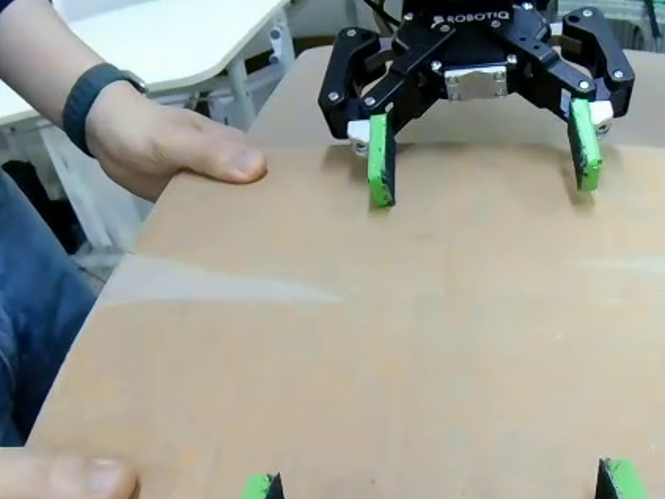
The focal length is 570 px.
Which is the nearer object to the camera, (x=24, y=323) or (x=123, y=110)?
(x=123, y=110)

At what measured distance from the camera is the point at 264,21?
921 millimetres

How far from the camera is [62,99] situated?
340 millimetres

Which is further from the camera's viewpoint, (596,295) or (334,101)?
(334,101)

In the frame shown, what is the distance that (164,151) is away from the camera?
1.007 ft

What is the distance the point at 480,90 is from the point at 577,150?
0.062 metres

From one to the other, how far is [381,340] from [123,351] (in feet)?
0.328

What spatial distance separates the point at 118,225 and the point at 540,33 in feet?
6.032

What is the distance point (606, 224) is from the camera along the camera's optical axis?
0.224 m

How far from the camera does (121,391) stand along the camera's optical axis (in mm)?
195

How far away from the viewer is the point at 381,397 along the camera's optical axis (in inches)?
6.94

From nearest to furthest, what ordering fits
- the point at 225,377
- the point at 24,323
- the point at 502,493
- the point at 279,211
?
the point at 502,493 → the point at 225,377 → the point at 279,211 → the point at 24,323

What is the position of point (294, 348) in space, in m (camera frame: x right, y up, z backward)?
(-0.014, -0.034, -0.198)

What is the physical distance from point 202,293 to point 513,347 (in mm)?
124

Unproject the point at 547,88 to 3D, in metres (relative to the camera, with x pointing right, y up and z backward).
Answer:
(0.102, 0.080, -0.256)

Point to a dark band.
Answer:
(84, 92)

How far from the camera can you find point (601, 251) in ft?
0.698

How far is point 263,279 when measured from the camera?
0.230 metres
